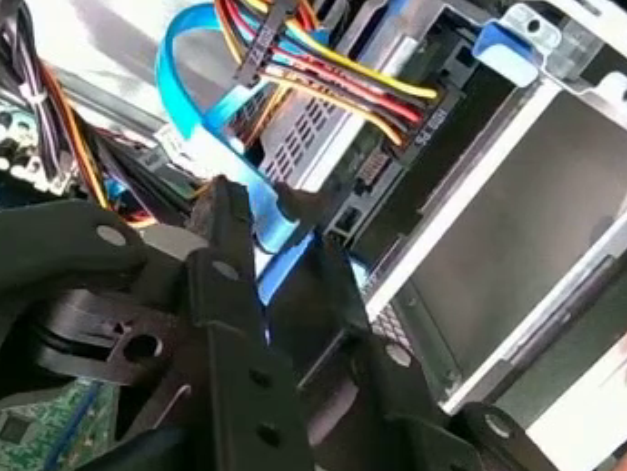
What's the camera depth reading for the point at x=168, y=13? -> 32.7 centimeters.
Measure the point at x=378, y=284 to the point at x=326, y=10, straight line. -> Close to 11.4 centimeters.
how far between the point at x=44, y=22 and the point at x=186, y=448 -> Approximately 28.5 centimeters.
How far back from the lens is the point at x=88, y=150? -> 27.7 centimeters, roughly.
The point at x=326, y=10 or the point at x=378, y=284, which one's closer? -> Pretty sure it's the point at x=378, y=284.
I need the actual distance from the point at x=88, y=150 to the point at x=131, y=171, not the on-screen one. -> They're about 2.0 centimeters apart.
